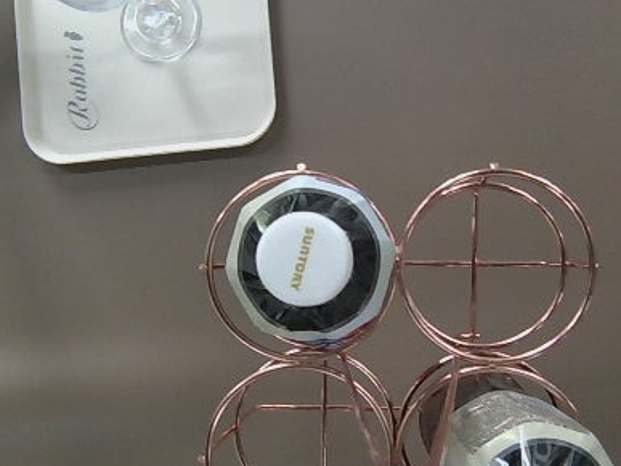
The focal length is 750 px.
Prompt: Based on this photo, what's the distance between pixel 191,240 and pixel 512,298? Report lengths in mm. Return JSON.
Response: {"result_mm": 274}

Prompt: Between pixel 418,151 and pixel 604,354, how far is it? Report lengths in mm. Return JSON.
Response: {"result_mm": 224}

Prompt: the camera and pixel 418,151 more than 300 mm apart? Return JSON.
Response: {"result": true}

